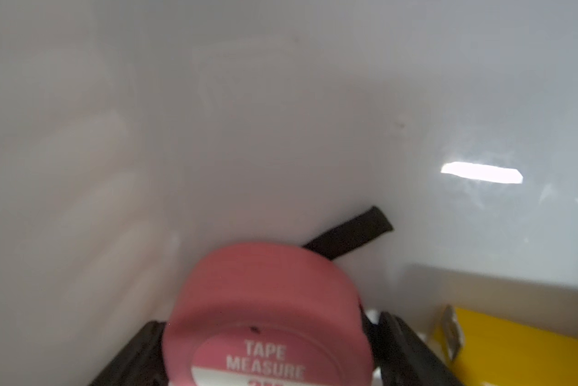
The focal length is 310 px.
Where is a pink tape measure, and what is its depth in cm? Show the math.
Location: (266, 349)
Opposite edges: (164, 332), (362, 332)
Span in the image = 362 - 164 = 198 px
Actual span: about 5.0 cm
Distance = focal length * actual span / span in the image = 310 * 5.0 / 198 = 7.8 cm
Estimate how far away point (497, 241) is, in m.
0.077
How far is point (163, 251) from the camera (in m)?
0.098
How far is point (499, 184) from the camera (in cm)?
7.1
